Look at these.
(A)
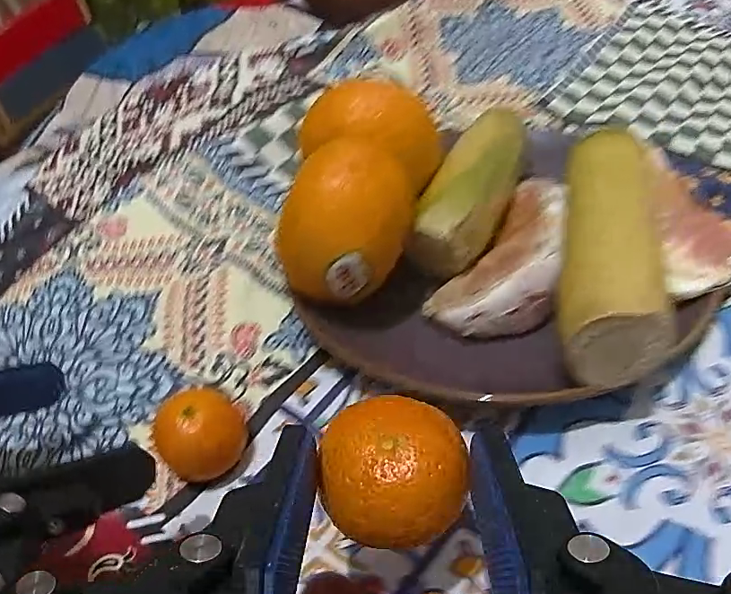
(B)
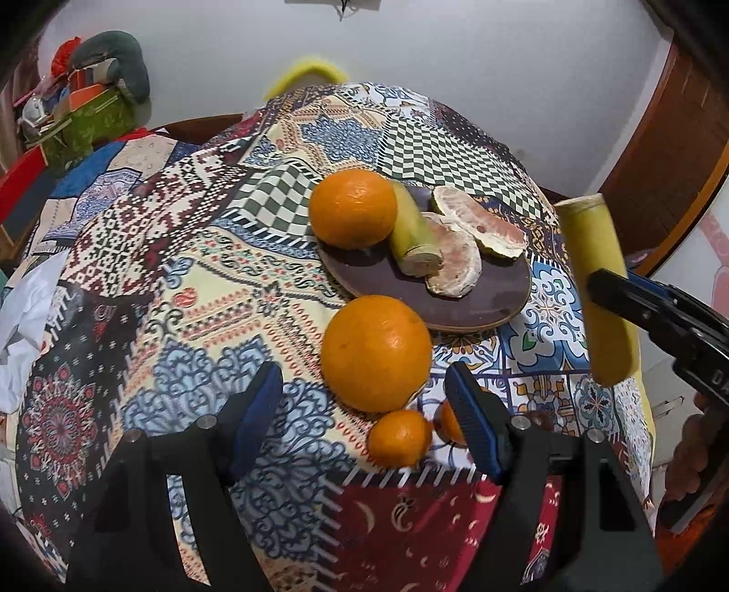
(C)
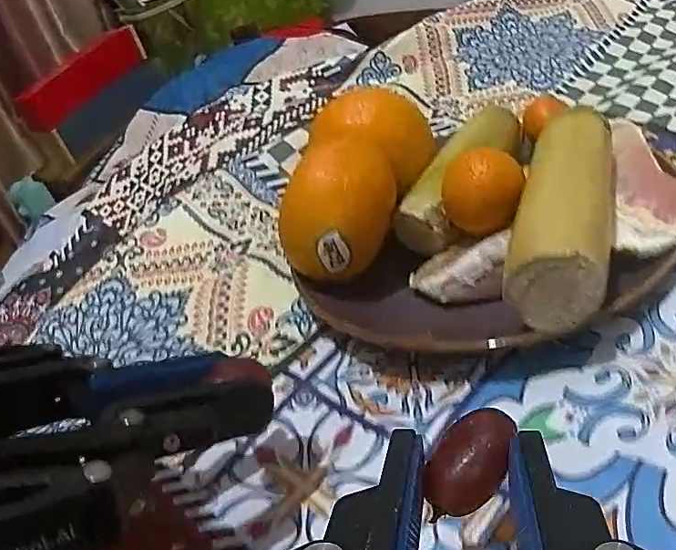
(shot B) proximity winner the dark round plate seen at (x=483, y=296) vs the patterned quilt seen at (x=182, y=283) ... The patterned quilt
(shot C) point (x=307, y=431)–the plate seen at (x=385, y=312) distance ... 6.1 cm
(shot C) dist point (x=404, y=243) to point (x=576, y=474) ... 13.4 cm
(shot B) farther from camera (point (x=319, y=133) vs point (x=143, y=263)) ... Point (x=319, y=133)
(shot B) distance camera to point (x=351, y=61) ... 95.8 cm
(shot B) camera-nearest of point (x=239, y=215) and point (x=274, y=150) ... Point (x=239, y=215)
